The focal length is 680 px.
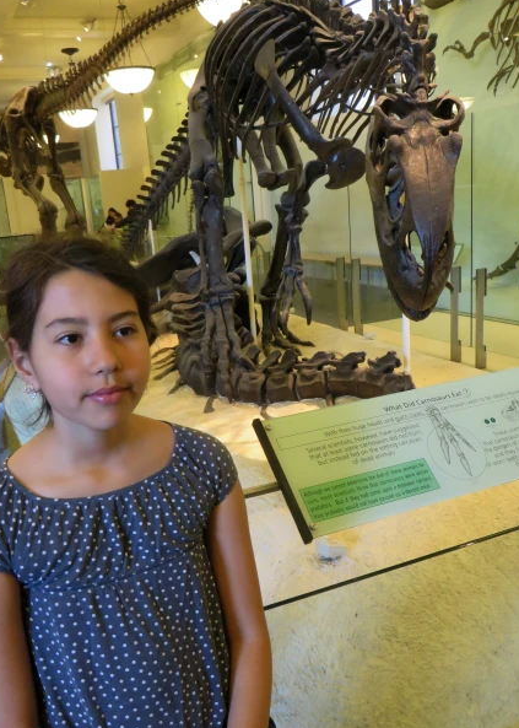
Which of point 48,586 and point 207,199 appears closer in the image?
point 48,586

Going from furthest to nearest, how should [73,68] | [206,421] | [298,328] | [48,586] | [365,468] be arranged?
[73,68] → [298,328] → [206,421] → [365,468] → [48,586]

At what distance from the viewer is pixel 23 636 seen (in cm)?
87

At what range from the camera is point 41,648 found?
880 mm

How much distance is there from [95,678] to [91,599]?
0.11m

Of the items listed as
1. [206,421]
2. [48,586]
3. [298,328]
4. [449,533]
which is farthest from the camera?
[298,328]

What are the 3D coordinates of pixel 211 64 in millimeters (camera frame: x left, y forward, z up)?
(257, 3659, 1598)

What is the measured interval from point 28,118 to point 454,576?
5745 millimetres

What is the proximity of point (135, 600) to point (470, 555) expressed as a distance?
5.12ft

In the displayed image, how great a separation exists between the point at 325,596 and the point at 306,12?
261cm

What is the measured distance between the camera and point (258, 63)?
10.7 ft

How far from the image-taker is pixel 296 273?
12.8ft

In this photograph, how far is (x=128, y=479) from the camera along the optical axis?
93 centimetres

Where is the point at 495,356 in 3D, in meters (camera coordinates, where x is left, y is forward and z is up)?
(-1.55, 4.53, 0.05)

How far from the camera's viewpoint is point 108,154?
42.3 ft

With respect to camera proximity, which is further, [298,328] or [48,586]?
[298,328]

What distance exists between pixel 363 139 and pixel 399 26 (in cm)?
426

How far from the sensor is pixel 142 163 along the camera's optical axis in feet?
39.8

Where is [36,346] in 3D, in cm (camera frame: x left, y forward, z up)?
(29, 88, 2)

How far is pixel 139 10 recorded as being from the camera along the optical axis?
9.21m

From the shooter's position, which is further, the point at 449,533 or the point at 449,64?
the point at 449,64

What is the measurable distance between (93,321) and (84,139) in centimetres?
1306

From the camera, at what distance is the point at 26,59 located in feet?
34.8
